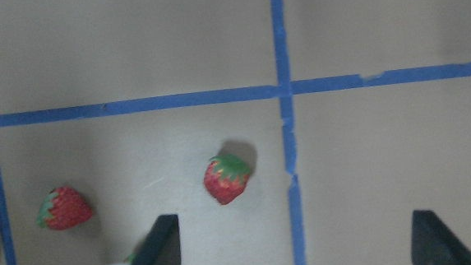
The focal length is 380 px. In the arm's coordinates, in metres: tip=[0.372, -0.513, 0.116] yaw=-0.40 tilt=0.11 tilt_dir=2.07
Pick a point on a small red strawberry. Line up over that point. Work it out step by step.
Small red strawberry: pixel (64, 210)
Going straight down, the gripper lands at: (297, 157)
Error right in the image ≈ -0.169 m
Error up in the image ≈ -0.034 m
Image right, in the arm's axes = (cos(yaw), sin(yaw)) = (cos(-0.40), sin(-0.40)) = (0.921, -0.389)
Image up, in the arm's axes = (-sin(yaw), cos(yaw)) = (0.389, 0.921)
Move = error right * image right + error up * image up = -0.169 * (0.921, -0.389) + (-0.034) * (0.389, 0.921) = (-0.169, 0.034) m
New position = tip + move = (0.372, -0.513) + (-0.169, 0.034) = (0.203, -0.479) m
Length of the move = sqrt((-0.169)^2 + 0.034^2) = 0.172 m
Already lined up (within 0.02 m)? 0.172 >= 0.02, so no
